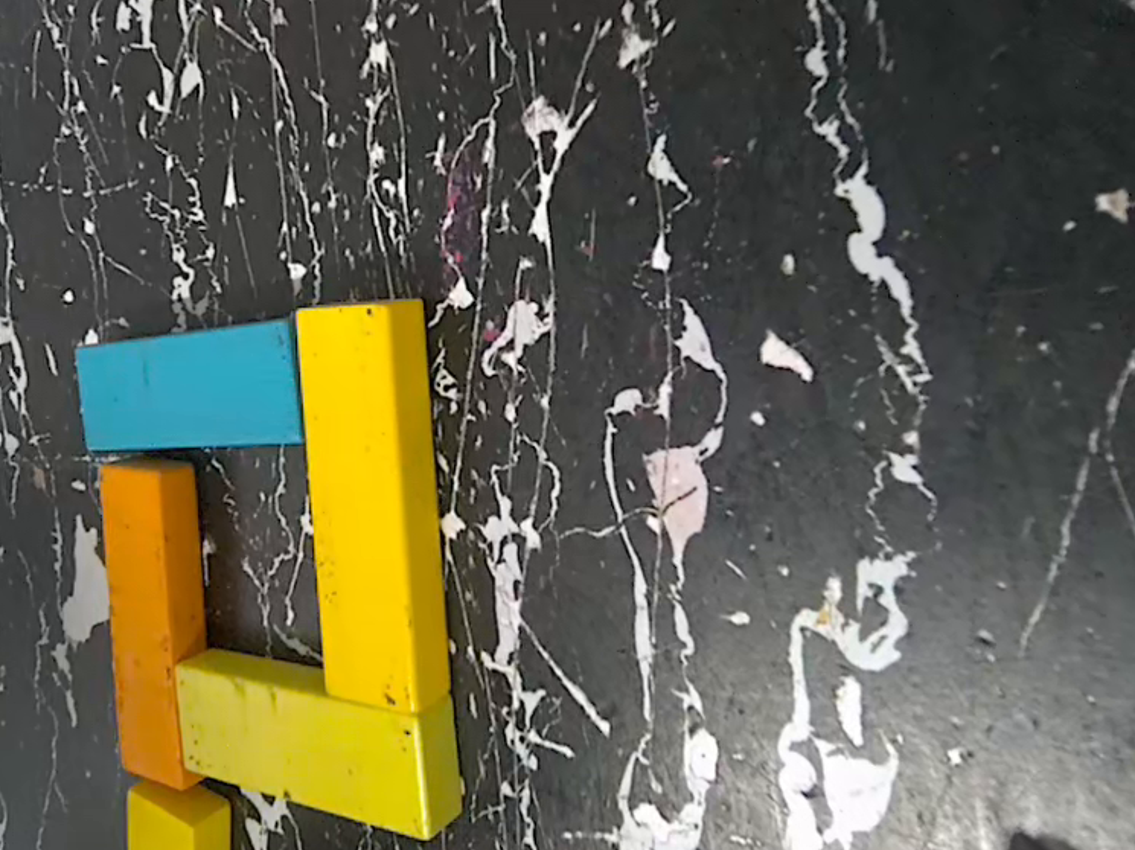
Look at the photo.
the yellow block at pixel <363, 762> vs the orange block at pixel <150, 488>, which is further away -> The orange block.
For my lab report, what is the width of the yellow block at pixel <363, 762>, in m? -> 0.03 meters.
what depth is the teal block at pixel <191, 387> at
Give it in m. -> 0.28 meters.
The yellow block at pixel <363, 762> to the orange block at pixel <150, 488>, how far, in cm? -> 10 centimeters.
